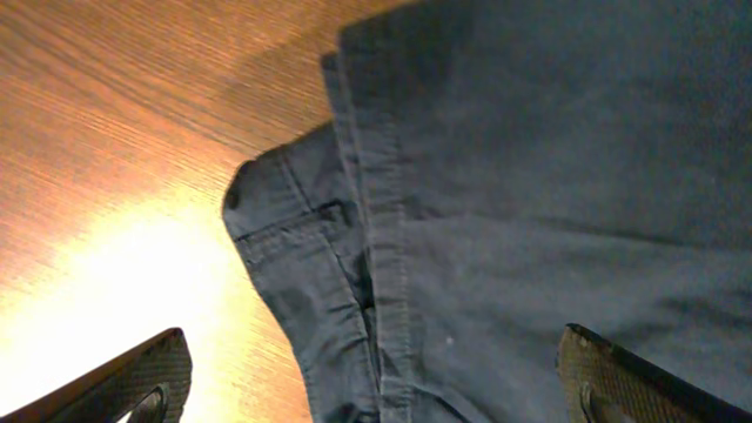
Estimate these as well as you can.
Query: in gripper frame, up/down to the navy garment at 531,175 (centimetres)?
Result: Target offset 1.0 centimetres up.
Query: From the wrist camera view, is the navy garment at 531,175 on the gripper's left side? Reply YES or NO.
Result: NO.
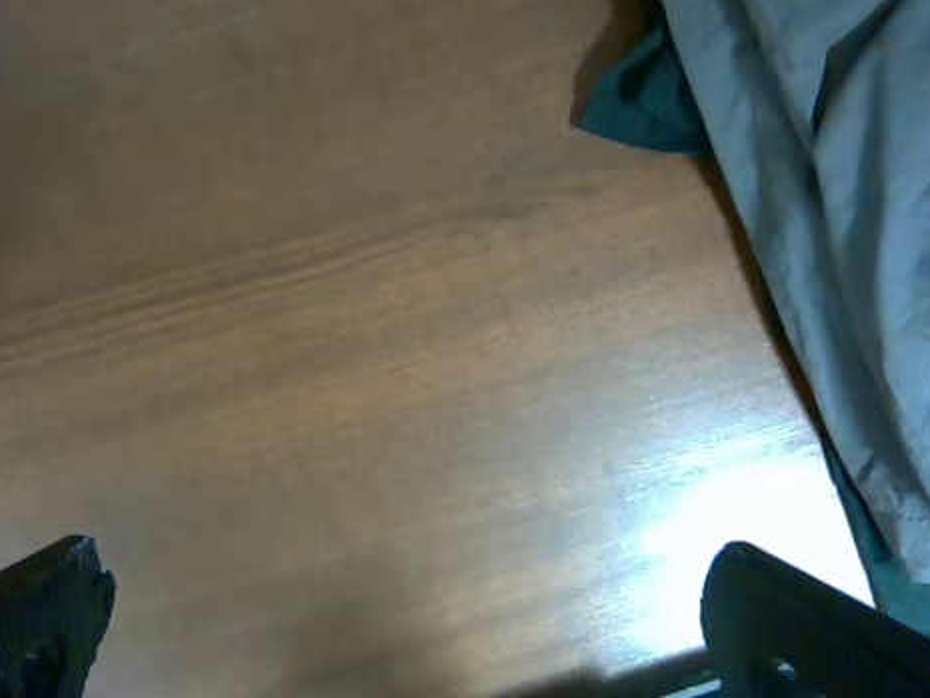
Query: in gripper frame, up/down to the grey garment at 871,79 (centimetres)?
Result: Target offset 5.3 centimetres up.
Query: From the wrist camera view, is the grey garment on the gripper's left side? Reply YES or NO.
Result: NO.
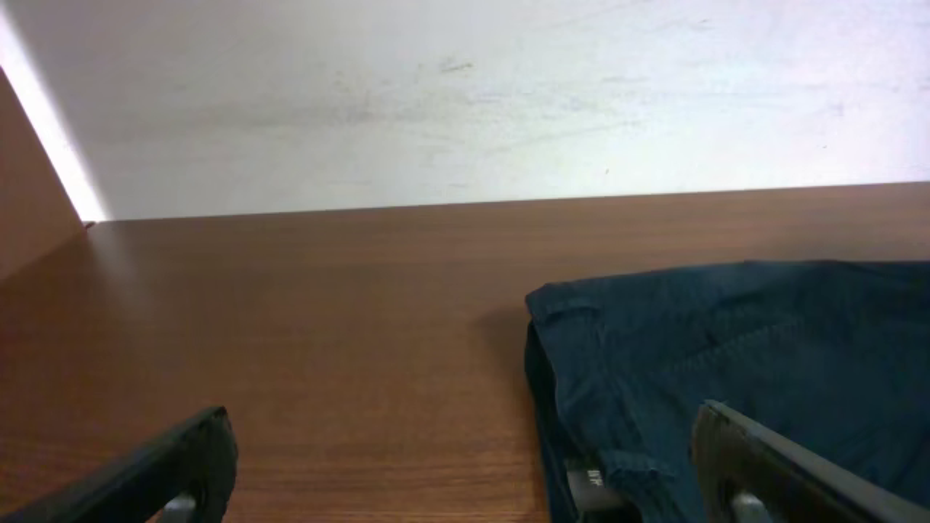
Query: From the wrist camera view, is the navy garment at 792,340 on the gripper's left side? Reply YES or NO.
Result: NO.
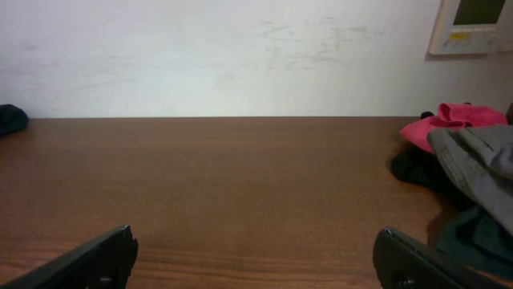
Query: From the wrist camera view, is the grey garment at 473,149 on the gripper's left side? Reply YES or NO.
Result: NO.
